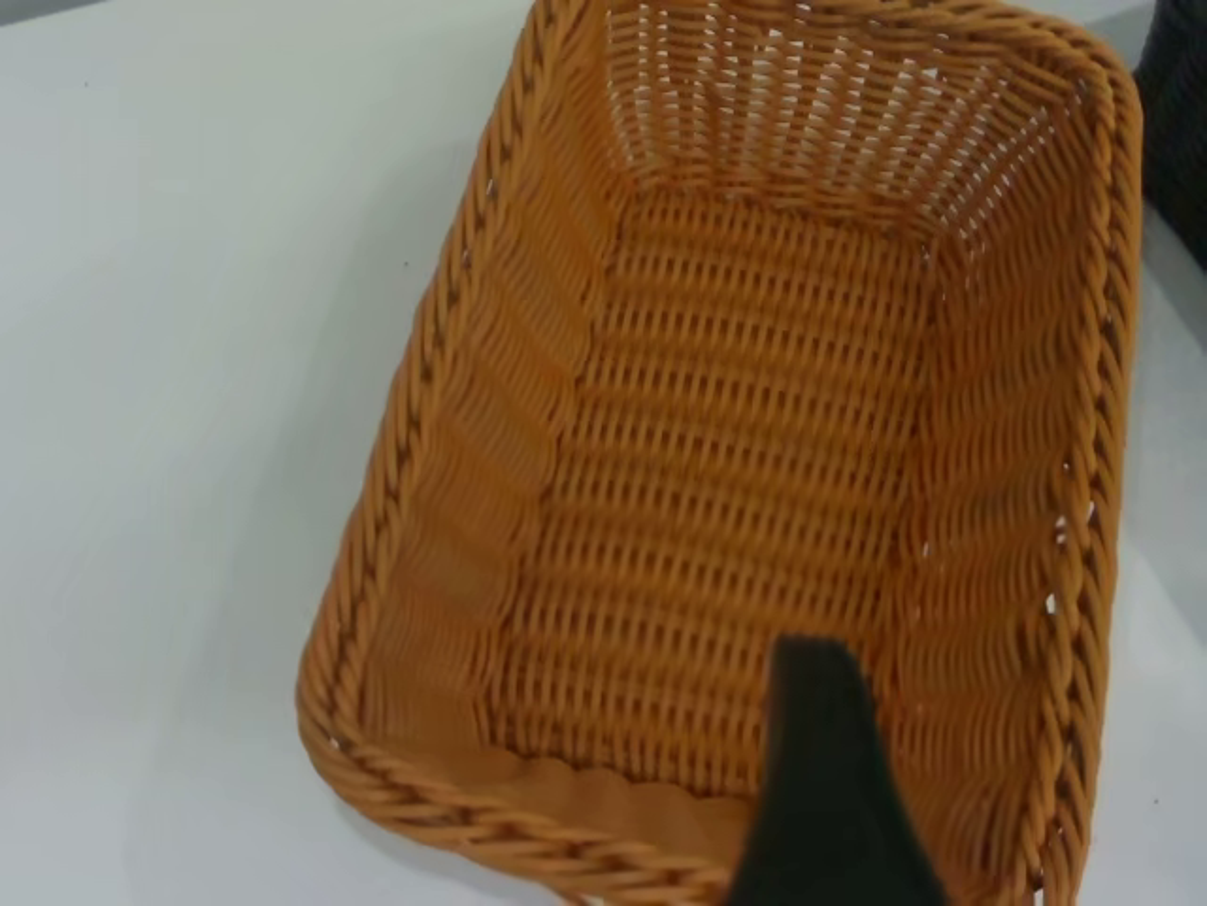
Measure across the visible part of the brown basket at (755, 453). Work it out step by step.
True span ~ 22.4 cm
Edge pixels: (381, 421), (1120, 479)
Apparent span = sqrt((1120 - 381)**2 + (479 - 421)**2) = 741 px
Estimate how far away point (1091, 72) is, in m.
0.405
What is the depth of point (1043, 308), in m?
0.401
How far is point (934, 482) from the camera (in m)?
0.442
